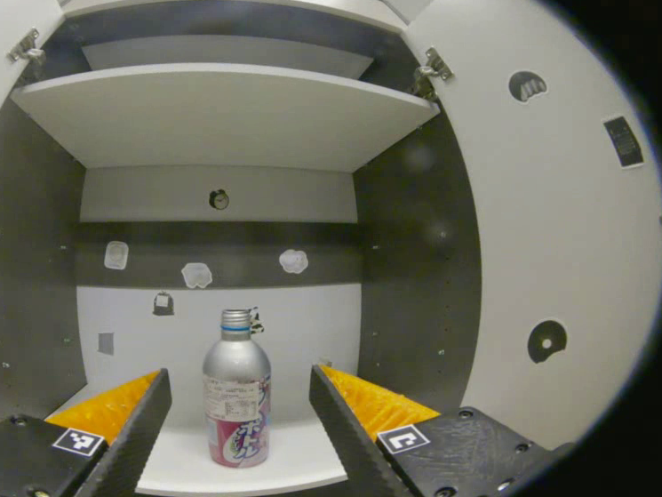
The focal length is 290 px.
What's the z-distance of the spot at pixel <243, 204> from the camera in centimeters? 42.8
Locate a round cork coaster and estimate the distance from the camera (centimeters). no round cork coaster in this image
